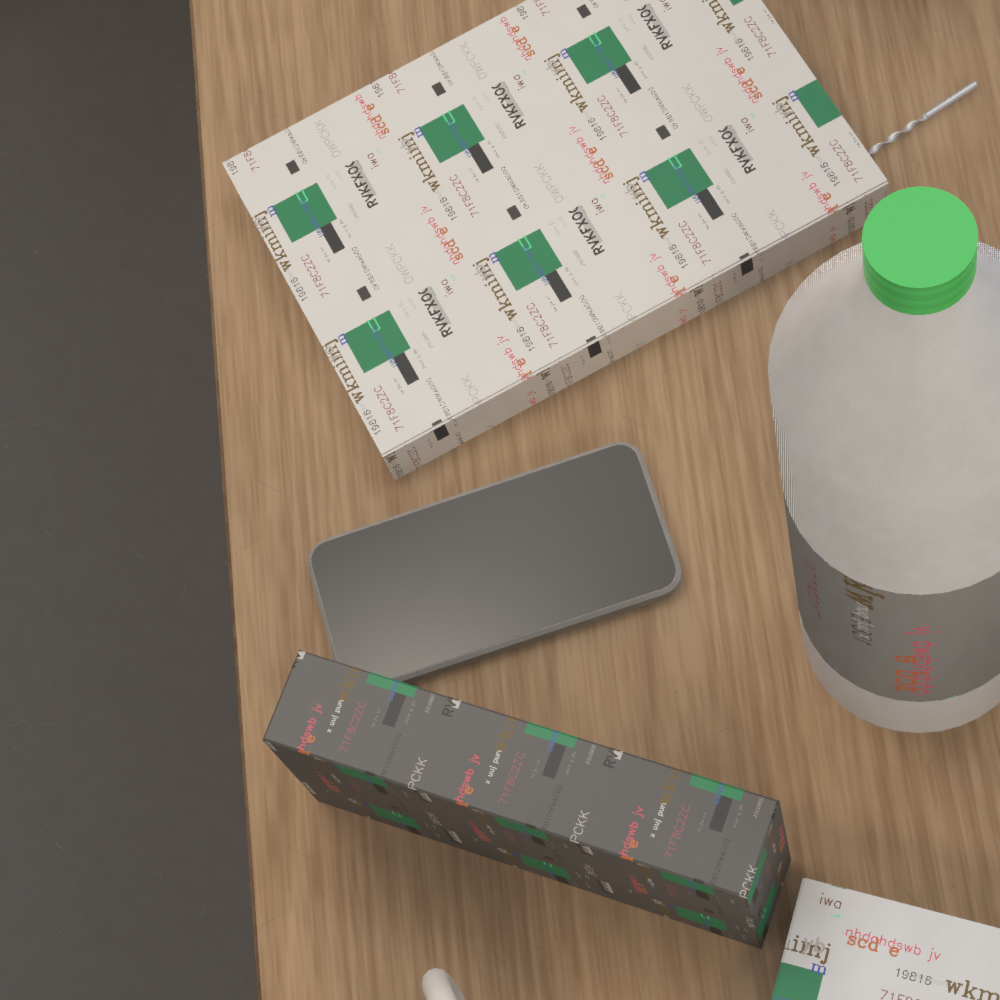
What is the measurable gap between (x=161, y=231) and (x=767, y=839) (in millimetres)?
1218

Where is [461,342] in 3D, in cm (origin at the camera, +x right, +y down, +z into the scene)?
(-1.6, -6.4, 94.6)

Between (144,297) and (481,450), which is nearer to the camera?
(481,450)

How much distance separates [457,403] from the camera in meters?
0.936

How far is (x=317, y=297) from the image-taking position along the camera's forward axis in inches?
37.99

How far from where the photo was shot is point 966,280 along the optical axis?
616 mm

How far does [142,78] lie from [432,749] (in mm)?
1257

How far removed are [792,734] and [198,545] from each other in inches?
38.08

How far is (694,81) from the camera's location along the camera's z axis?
97.4 cm

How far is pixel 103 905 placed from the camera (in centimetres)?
169.7

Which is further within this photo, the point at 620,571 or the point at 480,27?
the point at 480,27

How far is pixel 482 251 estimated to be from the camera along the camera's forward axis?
3.151 feet

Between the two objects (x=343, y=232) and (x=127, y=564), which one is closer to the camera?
(x=343, y=232)

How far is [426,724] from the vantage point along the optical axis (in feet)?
2.698

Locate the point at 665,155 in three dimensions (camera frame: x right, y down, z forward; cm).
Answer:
(6.8, -14.2, 96.4)

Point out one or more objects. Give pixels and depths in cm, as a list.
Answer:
- phone (496, 566): 92.6 cm

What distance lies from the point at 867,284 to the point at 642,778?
0.237 metres

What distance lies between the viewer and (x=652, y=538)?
0.919 m
